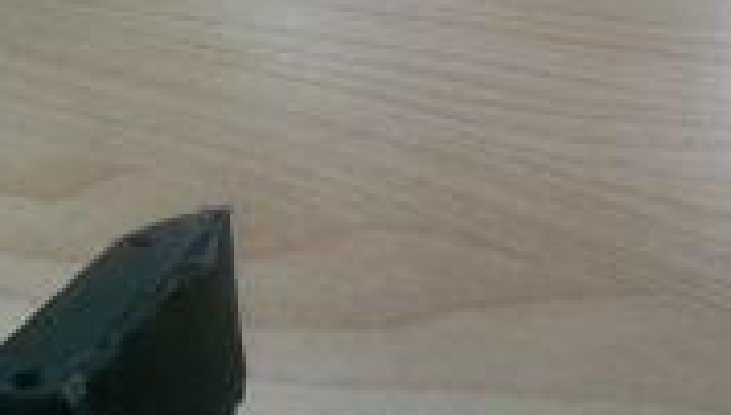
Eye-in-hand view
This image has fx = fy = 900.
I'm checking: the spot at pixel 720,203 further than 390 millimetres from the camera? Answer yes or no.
No
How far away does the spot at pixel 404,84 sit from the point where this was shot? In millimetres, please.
203 millimetres
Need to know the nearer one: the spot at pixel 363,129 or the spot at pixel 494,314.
The spot at pixel 494,314
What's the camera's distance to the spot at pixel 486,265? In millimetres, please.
164 millimetres
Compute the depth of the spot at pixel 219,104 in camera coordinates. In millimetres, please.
207 millimetres
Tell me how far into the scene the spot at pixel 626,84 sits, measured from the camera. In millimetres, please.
192 millimetres
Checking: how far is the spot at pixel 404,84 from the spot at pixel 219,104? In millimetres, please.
41 millimetres
